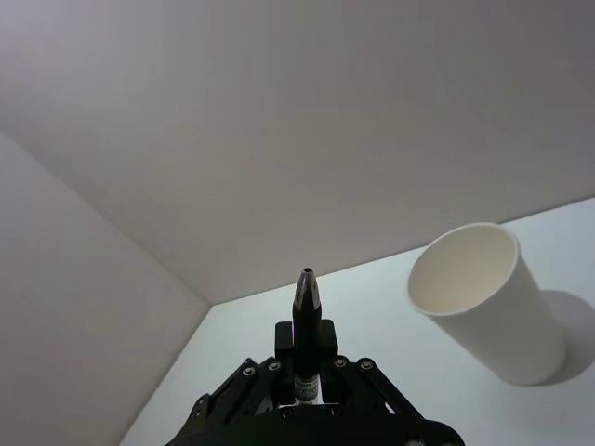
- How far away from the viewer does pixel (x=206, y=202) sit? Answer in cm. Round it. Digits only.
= 62
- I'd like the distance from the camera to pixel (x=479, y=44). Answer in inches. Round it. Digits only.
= 12
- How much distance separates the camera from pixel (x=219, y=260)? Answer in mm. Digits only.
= 756
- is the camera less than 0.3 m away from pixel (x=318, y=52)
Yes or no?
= no
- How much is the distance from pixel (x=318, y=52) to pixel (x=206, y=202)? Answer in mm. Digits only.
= 339
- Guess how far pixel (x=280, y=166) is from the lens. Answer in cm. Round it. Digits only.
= 50
